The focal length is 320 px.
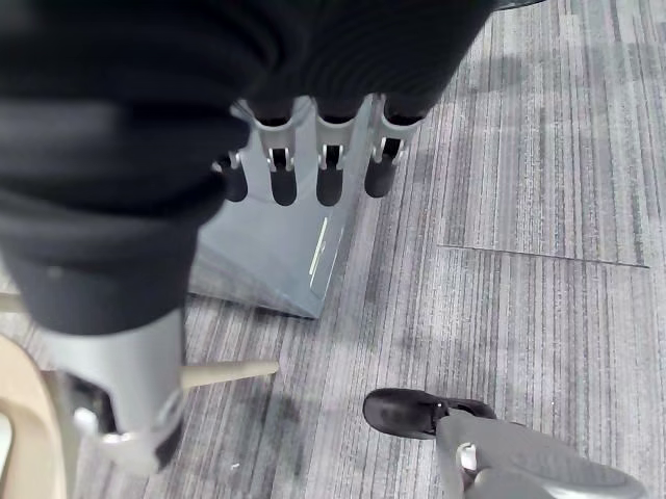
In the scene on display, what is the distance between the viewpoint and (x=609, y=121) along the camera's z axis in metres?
0.561

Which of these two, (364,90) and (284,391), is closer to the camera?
(364,90)

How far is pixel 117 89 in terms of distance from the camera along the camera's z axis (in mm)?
45

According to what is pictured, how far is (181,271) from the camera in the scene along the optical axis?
0.068 meters

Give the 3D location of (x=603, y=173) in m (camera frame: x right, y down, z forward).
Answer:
(0.459, -0.157, 0.539)

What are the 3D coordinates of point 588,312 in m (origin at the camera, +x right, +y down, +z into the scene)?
(0.396, 0.067, 0.492)

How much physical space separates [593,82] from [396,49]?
75.7 centimetres

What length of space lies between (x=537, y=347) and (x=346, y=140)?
1.624 feet

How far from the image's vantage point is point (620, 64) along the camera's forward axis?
1.918ft

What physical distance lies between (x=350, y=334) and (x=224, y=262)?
13.07 inches

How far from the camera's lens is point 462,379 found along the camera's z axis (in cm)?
50.7

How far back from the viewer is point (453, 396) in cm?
50.4

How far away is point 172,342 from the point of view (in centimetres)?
7.8

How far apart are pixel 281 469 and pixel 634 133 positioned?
2.652ft

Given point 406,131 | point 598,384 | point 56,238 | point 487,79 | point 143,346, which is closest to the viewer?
point 56,238

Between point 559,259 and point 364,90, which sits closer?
point 364,90

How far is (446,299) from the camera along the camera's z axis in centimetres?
53.8

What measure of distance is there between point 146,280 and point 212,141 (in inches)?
1.13

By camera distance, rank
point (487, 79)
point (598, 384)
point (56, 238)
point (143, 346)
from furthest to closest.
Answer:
point (487, 79) > point (598, 384) > point (143, 346) > point (56, 238)

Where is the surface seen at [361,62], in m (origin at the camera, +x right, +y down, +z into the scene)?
(0.008, -0.044, 0.069)

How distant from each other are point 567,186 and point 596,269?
5.73 inches

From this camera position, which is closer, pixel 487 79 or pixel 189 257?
pixel 189 257

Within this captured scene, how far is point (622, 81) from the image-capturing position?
1.889 ft
